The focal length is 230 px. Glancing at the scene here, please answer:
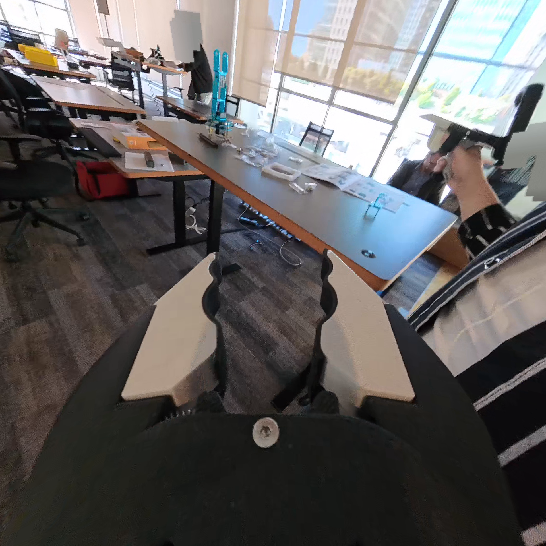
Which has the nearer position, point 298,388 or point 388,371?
point 388,371

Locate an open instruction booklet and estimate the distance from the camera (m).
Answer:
(339,177), 0.947 m

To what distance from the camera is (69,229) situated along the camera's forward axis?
69.29 inches

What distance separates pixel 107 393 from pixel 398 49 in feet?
15.309

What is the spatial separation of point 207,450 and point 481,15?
4461 mm

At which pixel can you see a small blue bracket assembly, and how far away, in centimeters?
(376, 205), 72.0 centimeters

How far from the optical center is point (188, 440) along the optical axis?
4.9 centimetres

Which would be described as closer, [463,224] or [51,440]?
[51,440]

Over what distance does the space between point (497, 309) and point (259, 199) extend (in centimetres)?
53.1

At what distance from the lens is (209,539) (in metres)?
0.037

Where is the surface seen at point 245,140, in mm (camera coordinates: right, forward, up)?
(-136, 1146, 665)

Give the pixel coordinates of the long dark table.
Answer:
[310, 206]

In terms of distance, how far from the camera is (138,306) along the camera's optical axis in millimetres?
1514

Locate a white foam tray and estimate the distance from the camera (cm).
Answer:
(280, 171), 86.8 cm

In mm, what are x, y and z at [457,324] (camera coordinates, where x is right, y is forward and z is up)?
(245, 305, -69)

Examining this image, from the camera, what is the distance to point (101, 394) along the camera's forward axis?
61 mm

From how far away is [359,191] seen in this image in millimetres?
889

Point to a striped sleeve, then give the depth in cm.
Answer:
(482, 229), 45.2 cm

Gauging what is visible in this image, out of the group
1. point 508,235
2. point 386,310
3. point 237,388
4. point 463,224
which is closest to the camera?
point 386,310

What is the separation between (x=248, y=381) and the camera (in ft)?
4.264

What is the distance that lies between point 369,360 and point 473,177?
589mm

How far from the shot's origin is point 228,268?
1.980 m
